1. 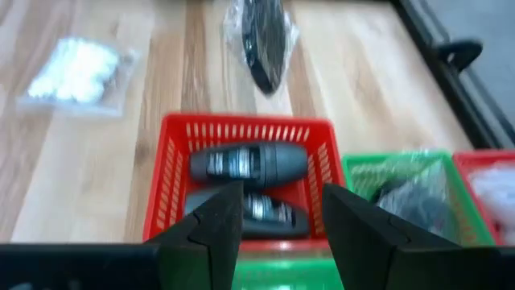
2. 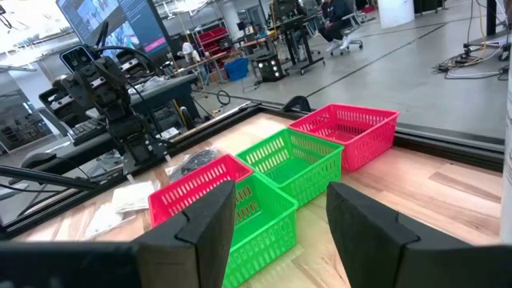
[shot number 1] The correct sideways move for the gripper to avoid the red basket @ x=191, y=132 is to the right.
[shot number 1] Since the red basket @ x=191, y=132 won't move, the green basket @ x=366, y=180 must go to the left in the image to meet it.
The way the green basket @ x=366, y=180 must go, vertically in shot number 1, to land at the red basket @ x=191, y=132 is up.
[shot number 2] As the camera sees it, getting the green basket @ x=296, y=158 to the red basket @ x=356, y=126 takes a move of 10.8 centimeters to the right, 5.8 centimeters up and 0.8 centimeters back.
